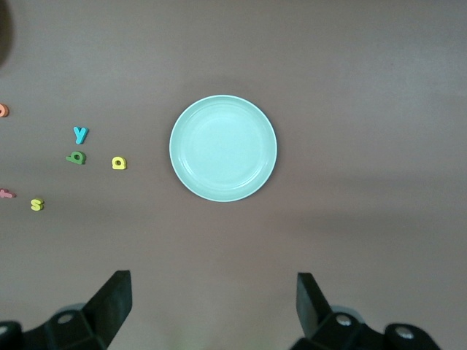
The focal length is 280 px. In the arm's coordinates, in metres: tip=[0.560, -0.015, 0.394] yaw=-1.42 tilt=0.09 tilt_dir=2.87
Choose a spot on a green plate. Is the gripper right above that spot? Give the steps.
Green plate: at (222, 148)
Where the gripper would land: (235, 167)
Offset right in the picture ≈ -0.024 m
Offset up in the picture ≈ 0.036 m
Picture right, in the arm's axes = (cos(yaw), sin(yaw)) = (cos(-1.42), sin(-1.42)) = (0.150, -0.989)
Picture up, in the arm's axes = (-sin(yaw), cos(yaw)) = (0.989, 0.150)
Move = offset right × picture right + offset up × picture up = -0.024 × (0.150, -0.989) + 0.036 × (0.989, 0.150) = (0.032, 0.029) m
New position = tip + move = (0.560, -0.015) + (0.032, 0.029) = (0.592, 0.014) m
Length of the move = √(0.032² + 0.029²) = 0.043 m
Lined up (within 0.02 m)? 0.043 ≥ 0.02, so no
